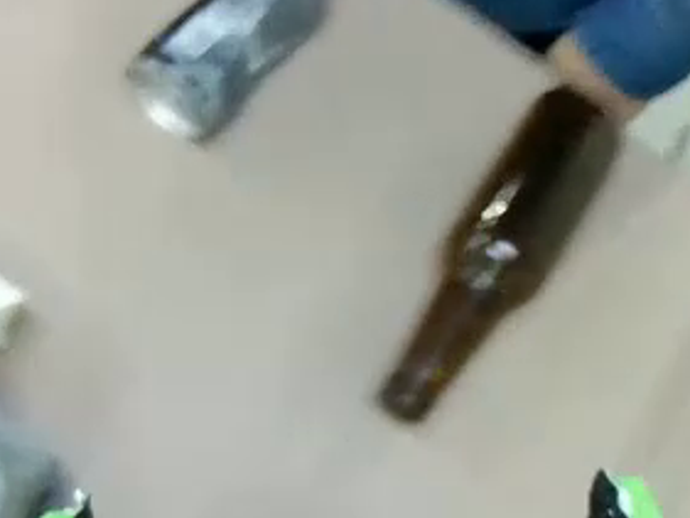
In this image, the depth of the surface at column 310, row 364 is roughly seventeen inches.
Along the camera's viewing axis, the surface at column 354, row 212 is eighteen inches out.
The depth of the surface at column 65, row 94 is eighteen inches.
As the crow flies, the surface at column 354, row 212 to the surface at column 65, row 94 is seven inches.
From the surface at column 207, row 158 to the surface at column 109, row 146 it is two inches.
From the viewpoint of this photo, the surface at column 109, row 146 is eighteen inches away.
The depth of the surface at column 6, row 38 is nineteen inches.
The distance between the lens and the surface at column 143, row 374 is seventeen inches.
